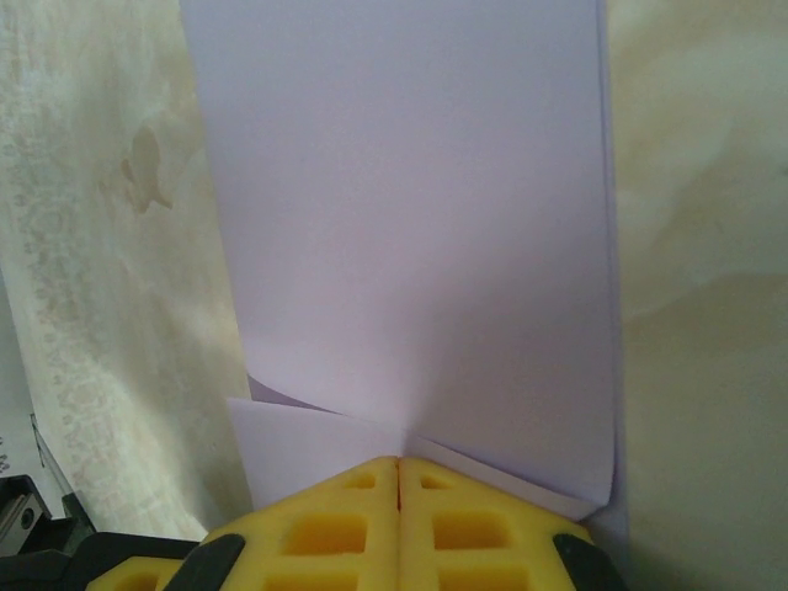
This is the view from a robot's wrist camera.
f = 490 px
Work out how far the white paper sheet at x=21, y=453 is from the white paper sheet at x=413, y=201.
759 mm
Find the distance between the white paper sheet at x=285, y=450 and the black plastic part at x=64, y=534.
94 mm
